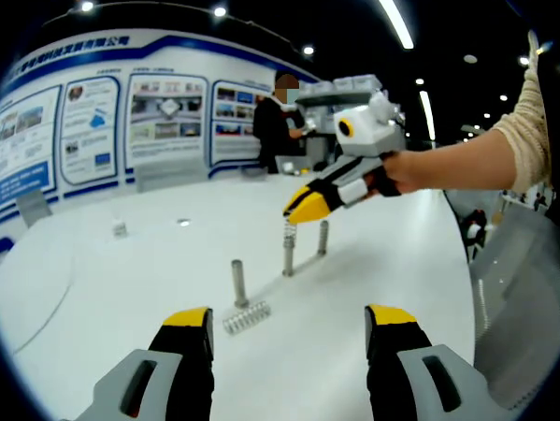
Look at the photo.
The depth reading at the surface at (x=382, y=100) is 189 mm.
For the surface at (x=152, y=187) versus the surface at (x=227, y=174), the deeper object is the surface at (x=227, y=174).
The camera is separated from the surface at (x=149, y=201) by 654 mm.
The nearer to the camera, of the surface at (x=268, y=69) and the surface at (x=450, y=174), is the surface at (x=450, y=174).
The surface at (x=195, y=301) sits 204 mm from the camera.
